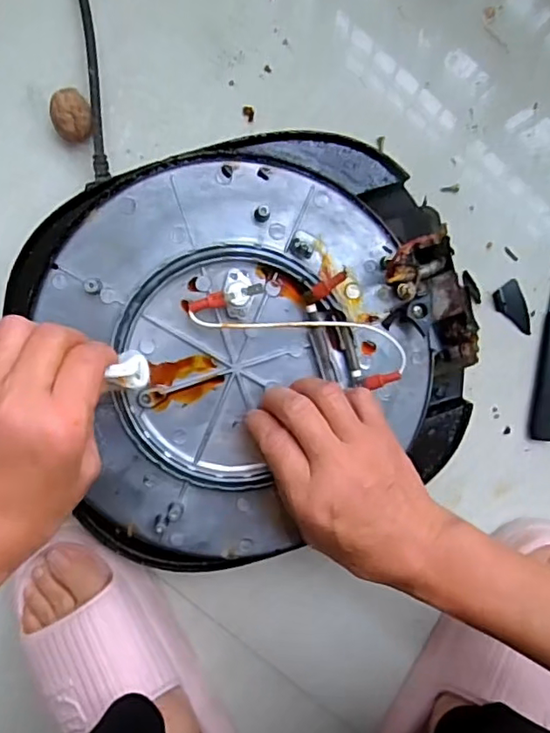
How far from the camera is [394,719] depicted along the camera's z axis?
1.631ft

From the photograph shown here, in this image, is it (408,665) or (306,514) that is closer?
(306,514)

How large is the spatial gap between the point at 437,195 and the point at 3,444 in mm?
347

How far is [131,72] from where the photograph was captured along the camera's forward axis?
16.71 inches

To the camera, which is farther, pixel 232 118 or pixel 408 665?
pixel 408 665

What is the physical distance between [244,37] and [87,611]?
445 mm

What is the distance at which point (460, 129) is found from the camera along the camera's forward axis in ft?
1.398

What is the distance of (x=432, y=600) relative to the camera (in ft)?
1.049

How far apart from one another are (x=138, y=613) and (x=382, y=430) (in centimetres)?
26.0

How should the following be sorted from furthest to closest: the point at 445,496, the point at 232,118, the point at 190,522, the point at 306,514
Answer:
1. the point at 445,496
2. the point at 232,118
3. the point at 190,522
4. the point at 306,514

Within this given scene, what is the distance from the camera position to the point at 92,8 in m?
0.411

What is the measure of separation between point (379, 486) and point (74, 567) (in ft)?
0.896

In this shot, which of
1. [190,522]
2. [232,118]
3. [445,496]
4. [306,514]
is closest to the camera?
[306,514]

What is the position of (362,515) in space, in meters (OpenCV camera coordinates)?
(0.049, 0.082, 0.315)

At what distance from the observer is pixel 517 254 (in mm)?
440

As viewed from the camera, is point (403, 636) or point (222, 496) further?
point (403, 636)

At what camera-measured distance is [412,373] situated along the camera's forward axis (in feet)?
1.274

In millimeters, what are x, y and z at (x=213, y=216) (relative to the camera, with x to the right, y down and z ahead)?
(-39, -95, 361)

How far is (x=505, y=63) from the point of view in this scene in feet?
1.359

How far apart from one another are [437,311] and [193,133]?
22.7 centimetres

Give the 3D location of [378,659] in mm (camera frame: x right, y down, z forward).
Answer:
(91, 257, 500)

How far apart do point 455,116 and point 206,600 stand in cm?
44.0

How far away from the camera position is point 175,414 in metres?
0.373
